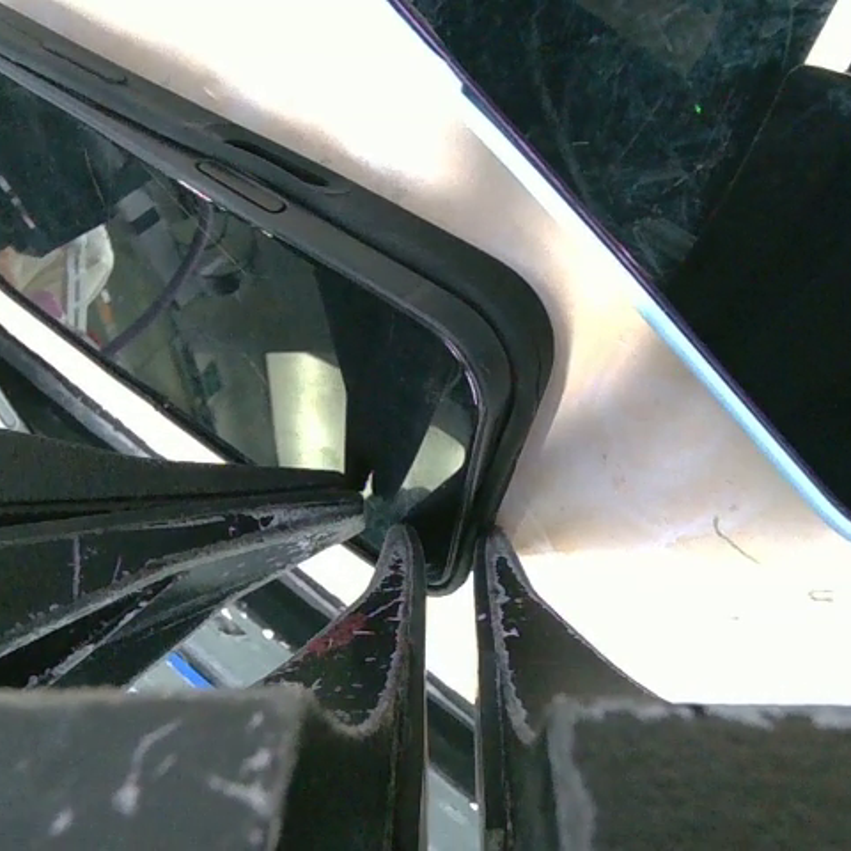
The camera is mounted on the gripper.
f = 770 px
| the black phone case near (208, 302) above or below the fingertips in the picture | above |
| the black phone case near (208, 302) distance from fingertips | 6.3 centimeters |
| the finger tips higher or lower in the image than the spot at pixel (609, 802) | higher |
